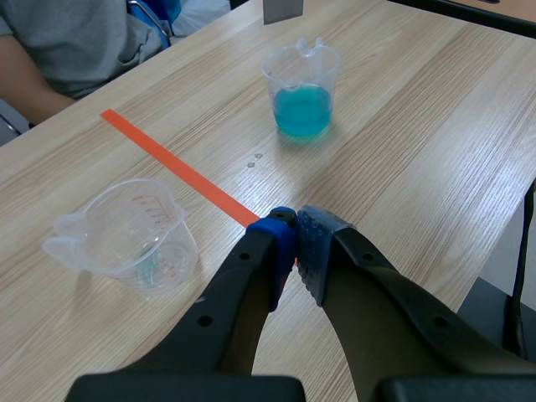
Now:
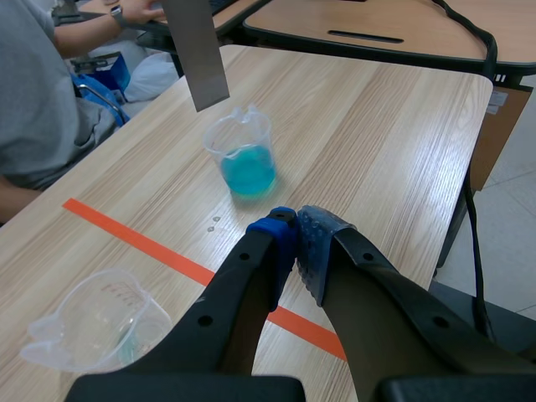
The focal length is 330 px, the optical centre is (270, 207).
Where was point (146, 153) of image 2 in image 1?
[194, 77]
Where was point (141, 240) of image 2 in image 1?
[176, 163]
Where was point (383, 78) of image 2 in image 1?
[467, 39]
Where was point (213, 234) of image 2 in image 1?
[252, 171]
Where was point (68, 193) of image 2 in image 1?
[107, 104]
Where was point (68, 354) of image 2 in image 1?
[90, 256]
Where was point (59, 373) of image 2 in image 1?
[77, 275]
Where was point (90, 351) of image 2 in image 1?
[111, 260]
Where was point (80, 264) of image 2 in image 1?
[111, 175]
